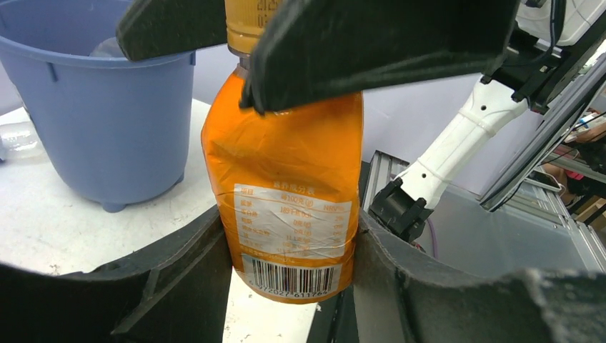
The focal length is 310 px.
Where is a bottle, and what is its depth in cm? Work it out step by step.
Location: (19, 141)
Opposite edges: (17, 123), (22, 158)
Size in the image = √((22 - 17)² + (158 - 123)²) = 35 px
Real size ≈ 6.0 cm
Distance from the camera = focal length × real size / size in the image = 310 × 6.0 / 35 = 53.1 cm
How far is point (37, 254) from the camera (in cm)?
42.5
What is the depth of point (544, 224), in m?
0.77
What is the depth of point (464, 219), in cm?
70.3
